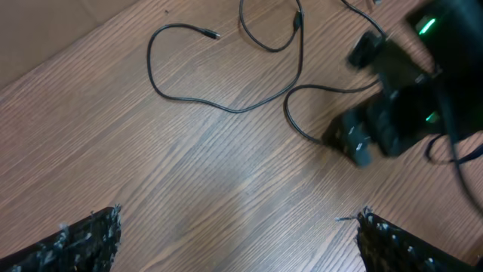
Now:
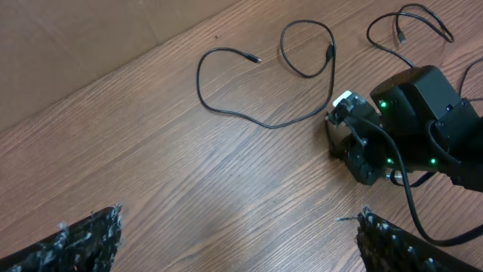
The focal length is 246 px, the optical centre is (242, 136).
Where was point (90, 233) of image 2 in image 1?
on the gripper
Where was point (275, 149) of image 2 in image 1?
[243, 136]
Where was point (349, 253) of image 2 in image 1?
[328, 239]
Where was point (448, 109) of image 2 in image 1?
moved
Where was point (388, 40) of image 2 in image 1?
[360, 2]
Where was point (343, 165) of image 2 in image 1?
[319, 145]
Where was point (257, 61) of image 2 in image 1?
[216, 37]
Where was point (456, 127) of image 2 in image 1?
moved
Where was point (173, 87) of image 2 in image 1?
[120, 75]
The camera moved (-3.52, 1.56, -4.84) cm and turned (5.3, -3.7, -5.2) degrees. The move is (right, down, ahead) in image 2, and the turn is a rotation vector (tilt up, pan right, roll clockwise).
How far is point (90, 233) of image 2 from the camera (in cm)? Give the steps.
In image 1: it moves with the camera, so can't triangulate
Depth by eye ≈ 7.7 cm
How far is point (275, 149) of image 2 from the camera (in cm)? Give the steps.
In image 1: (243, 136)
Lens distortion: small
With the camera's turn undone = (243, 136) rotated by (-5.3, 3.7, 5.2) degrees = (258, 160)
Parallax in x = 258 - 275 = -17 px
Pixels from centre = 258 - 242 = 16 px
Depth = (focal length * move right - pixels from centre * move ahead) / parallax = (246 * (-3.52) - 16 * (-4.84)) / (-17) = (-865.92 - (-77.44)) / (-17) = -788.48 / (-17) = 46.4 cm
